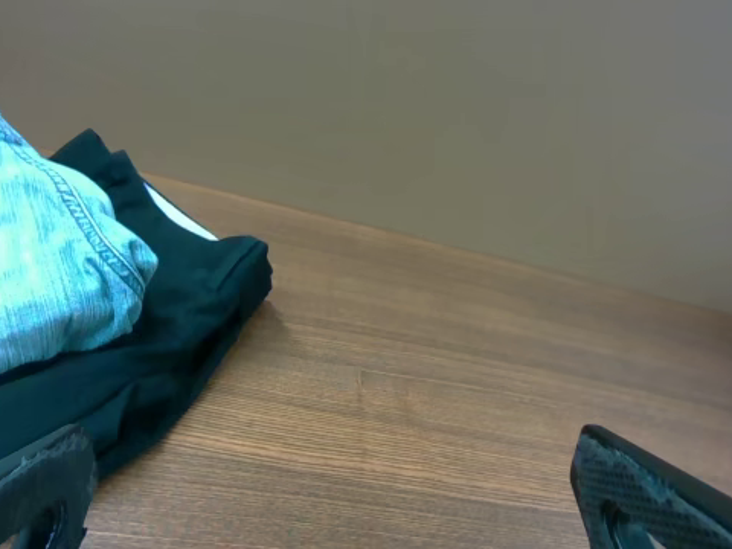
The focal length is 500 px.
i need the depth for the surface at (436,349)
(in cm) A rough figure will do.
45 cm.
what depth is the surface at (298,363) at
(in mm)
374 mm.
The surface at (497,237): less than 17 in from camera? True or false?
False.
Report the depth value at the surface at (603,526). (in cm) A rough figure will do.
9 cm.
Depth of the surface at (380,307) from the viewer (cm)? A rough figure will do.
48 cm.
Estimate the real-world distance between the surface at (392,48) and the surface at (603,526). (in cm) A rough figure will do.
50 cm.
